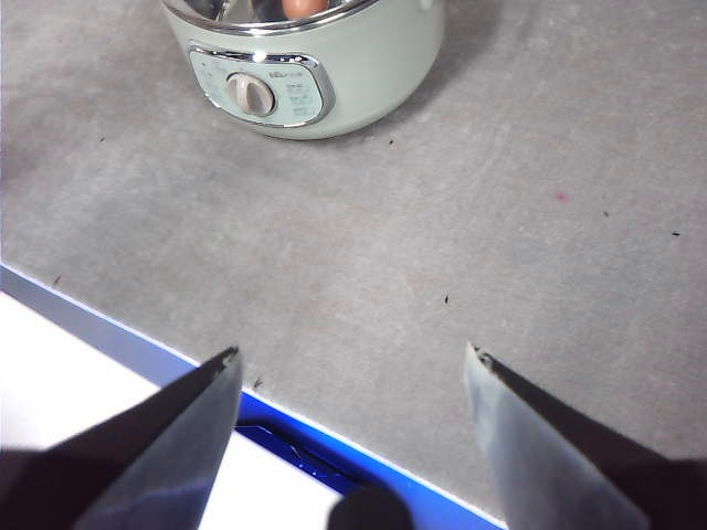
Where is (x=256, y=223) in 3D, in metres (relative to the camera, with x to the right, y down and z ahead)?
(-0.094, -0.036, 0.445)

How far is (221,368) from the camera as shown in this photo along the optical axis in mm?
111

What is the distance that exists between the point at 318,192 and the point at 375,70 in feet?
0.38

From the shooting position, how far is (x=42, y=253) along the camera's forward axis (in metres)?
0.46

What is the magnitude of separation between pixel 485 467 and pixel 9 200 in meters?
0.50

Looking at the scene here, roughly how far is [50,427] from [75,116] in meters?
0.32

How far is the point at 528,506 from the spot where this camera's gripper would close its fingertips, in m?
0.04

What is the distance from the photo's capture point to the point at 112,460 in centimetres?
7.4

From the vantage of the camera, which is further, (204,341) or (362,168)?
(362,168)

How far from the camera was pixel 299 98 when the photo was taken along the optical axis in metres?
0.40

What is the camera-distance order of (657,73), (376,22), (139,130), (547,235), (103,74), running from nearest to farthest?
(376,22) < (547,235) < (657,73) < (139,130) < (103,74)

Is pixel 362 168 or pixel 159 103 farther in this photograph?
pixel 159 103

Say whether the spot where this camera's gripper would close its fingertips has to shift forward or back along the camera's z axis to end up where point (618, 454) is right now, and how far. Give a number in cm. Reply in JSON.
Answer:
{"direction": "back", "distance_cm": 4.1}

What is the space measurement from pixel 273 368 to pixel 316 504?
102 mm

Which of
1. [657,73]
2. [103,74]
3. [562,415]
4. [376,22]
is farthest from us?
[103,74]

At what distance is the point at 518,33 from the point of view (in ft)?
1.63

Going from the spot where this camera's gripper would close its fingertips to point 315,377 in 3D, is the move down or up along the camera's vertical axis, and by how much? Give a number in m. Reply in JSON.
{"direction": "down", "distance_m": 0.057}

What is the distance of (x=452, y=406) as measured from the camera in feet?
1.18

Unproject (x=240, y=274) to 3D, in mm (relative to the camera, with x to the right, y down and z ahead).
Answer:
(-105, 9, 426)

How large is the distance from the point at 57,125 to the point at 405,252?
39.6 centimetres

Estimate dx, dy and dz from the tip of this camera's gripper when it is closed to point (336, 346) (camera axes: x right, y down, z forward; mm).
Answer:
(-21, 35, 266)

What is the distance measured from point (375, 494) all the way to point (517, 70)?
42.7 centimetres

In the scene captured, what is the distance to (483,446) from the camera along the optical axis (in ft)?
0.39

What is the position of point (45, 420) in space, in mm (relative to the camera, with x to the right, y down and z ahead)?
(-243, 120, 383)

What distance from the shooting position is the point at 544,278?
38.9 cm

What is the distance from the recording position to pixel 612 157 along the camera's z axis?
1.393 feet
